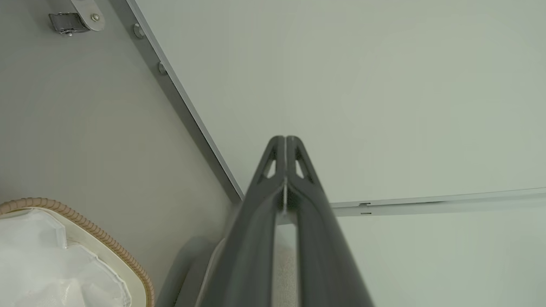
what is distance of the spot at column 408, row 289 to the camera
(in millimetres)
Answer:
1142 millimeters
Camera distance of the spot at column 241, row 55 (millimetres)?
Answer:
575 millimeters
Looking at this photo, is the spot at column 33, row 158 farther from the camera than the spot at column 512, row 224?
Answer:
No
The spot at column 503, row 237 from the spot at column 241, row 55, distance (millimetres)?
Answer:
978 millimeters
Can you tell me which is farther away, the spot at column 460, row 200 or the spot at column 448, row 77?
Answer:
The spot at column 460, row 200
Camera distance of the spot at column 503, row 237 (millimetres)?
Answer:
821 millimeters
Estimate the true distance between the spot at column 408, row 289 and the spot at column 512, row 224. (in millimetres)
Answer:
535 millimeters
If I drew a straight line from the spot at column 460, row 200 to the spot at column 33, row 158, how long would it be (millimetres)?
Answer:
1005 millimeters
